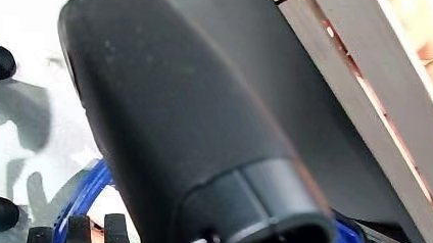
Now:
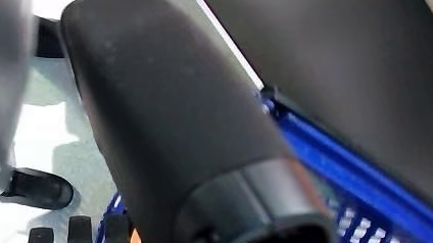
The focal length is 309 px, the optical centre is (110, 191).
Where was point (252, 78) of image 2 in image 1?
hidden
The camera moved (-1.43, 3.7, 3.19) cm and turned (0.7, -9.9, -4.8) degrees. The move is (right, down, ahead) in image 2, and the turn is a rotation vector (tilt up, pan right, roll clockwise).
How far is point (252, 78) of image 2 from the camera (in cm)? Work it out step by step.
Match in image 1: hidden, so can't triangulate
Depth ~ 64.0 cm
